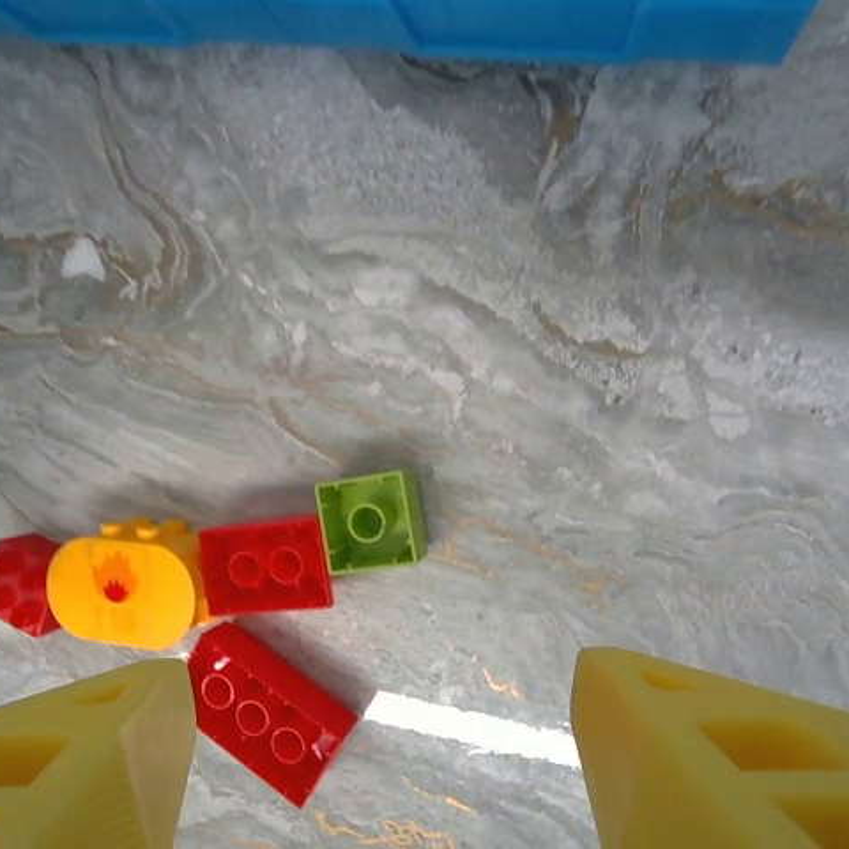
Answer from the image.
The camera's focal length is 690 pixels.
- the long red brick at (269, 711)_width (centimetres): 3.8
- the long red brick at (269, 711) span (centimetres): 6.3
- camera depth of the round yellow lego at (121, 591) (centimetres): 25.0
- the red square at (266, 563) to the green brick at (372, 519) dist (centimetres): 4.1
